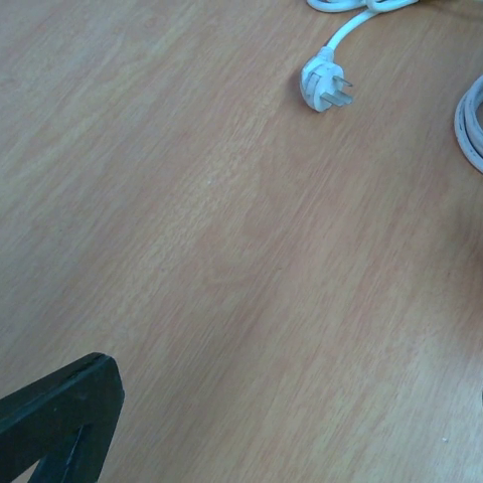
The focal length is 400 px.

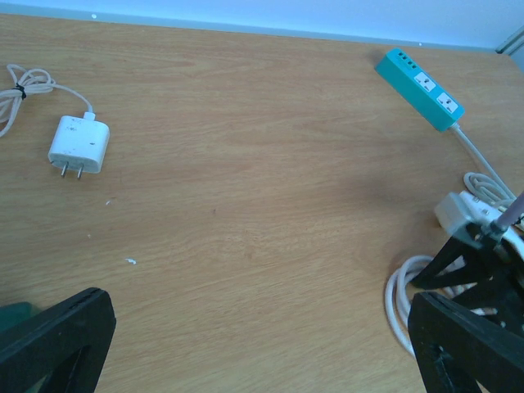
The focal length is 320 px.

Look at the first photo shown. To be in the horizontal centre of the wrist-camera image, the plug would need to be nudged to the left.
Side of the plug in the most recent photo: left.
